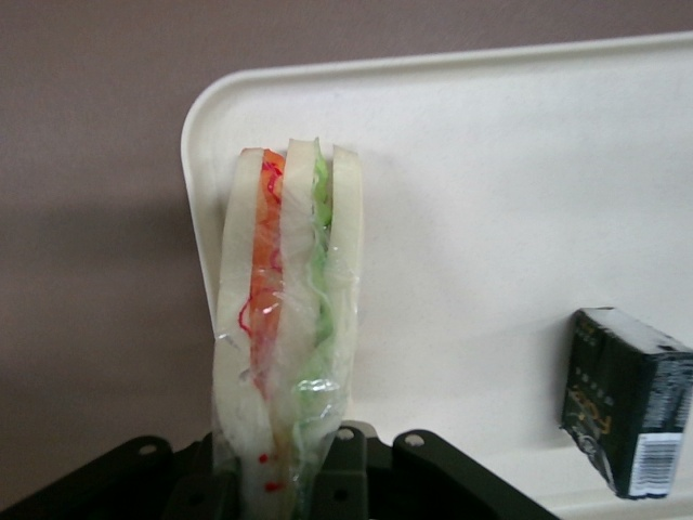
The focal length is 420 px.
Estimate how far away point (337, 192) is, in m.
0.15
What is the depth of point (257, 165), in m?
0.16
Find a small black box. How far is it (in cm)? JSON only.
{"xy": [629, 389], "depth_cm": 18.4}
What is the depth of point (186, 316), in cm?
21.7
